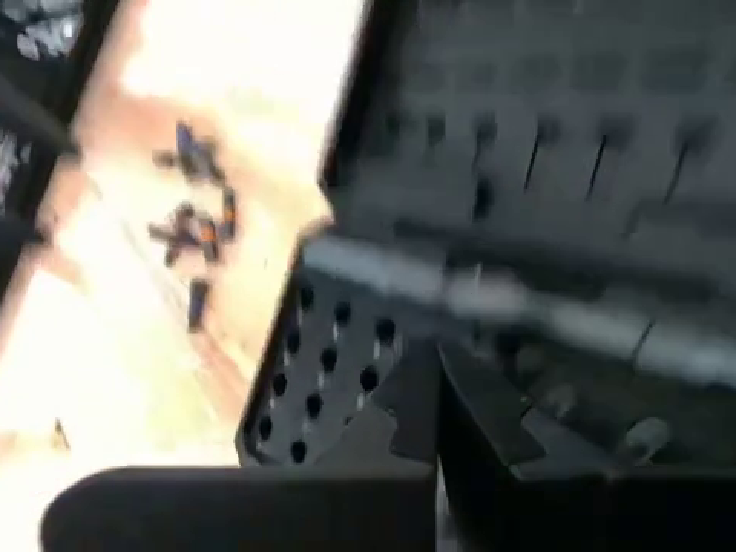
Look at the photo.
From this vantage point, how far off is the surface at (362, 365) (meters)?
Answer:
Maybe 0.150 m.
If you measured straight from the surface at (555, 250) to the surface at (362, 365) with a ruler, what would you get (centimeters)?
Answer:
My estimate is 6.5 cm.
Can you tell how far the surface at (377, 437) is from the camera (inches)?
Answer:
2.4 in from the camera.
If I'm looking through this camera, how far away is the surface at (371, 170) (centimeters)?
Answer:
The depth is 17.1 cm.
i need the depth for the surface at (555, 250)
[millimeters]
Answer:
Its depth is about 121 mm.
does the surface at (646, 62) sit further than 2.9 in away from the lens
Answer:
yes
